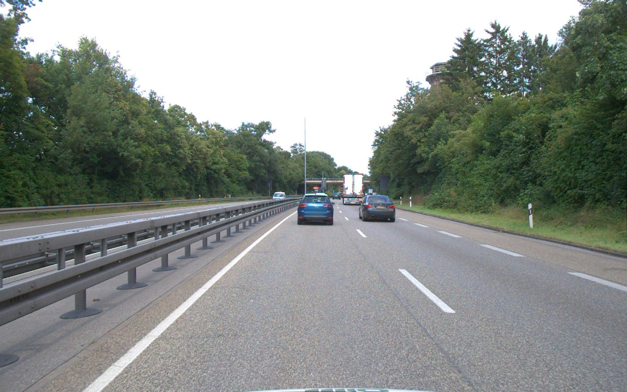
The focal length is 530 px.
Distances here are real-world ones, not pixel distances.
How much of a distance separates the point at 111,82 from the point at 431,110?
107ft

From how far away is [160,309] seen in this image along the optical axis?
22.7 feet

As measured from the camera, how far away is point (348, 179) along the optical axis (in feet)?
223

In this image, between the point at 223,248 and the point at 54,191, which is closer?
the point at 223,248

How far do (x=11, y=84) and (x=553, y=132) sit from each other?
111 ft

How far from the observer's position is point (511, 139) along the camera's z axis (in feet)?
110

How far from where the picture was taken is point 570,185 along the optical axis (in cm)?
2465

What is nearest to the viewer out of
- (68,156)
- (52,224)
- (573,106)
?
(573,106)

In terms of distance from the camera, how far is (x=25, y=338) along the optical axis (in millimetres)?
5783

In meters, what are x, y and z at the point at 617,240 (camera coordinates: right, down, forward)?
(9.08, 1.39, 16.04)

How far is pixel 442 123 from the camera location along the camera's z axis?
5458 centimetres

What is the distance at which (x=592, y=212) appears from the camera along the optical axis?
69.2ft

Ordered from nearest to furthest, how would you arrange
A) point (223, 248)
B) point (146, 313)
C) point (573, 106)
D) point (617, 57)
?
1. point (146, 313)
2. point (223, 248)
3. point (617, 57)
4. point (573, 106)

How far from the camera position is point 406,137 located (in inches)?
2369

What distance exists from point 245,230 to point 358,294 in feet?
45.4

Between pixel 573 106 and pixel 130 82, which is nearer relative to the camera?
pixel 573 106

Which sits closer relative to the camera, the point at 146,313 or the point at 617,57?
the point at 146,313

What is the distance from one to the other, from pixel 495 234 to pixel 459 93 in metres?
40.3

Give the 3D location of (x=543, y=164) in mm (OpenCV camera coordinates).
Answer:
(11326, -1360, 26514)

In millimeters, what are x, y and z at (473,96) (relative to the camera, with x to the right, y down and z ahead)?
(17307, -10303, 58951)

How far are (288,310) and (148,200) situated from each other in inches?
1920

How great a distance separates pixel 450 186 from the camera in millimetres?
49118

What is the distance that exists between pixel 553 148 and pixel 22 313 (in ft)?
80.7
